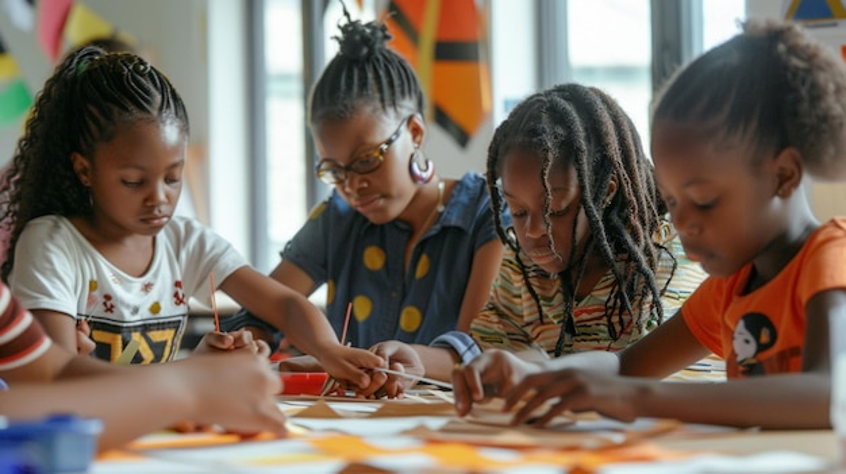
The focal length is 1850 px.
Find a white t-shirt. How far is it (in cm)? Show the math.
Position in the image: (118, 292)
Edges: (10, 276), (245, 265)
Span in pixels = sqrt((245 - 10)**2 + (276 - 265)**2) = 235 px
Actual span ~ 37.0 cm
Distance = focal length * actual span / span in pixels = 1850 * 37.0 / 235 = 291.3 cm
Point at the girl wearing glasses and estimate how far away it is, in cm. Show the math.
Position in the image: (385, 208)
Edges: (345, 11), (412, 340)
Span in pixels = sqrt((412 - 345)**2 + (340 - 11)**2) = 336 px
Actual span ~ 60.6 cm
Distance = focal length * actual span / span in pixels = 1850 * 60.6 / 336 = 333.7 cm
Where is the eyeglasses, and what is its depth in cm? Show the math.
Position in the image: (357, 164)
Edges: (320, 180), (408, 118)
Span in pixels = sqrt((408 - 320)**2 + (180 - 118)**2) = 108 px
Actual span ~ 19.1 cm
Distance = focal length * actual span / span in pixels = 1850 * 19.1 / 108 = 327.2 cm
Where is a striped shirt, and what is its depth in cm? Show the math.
Position in the image: (587, 313)
Edges: (473, 322), (703, 278)
Span in pixels = sqrt((703 - 473)**2 + (322 - 278)**2) = 234 px
Actual span ~ 36.6 cm
Distance = focal length * actual span / span in pixels = 1850 * 36.6 / 234 = 289.4 cm
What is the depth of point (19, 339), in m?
2.272
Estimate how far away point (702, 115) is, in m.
2.328
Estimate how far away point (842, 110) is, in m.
2.293
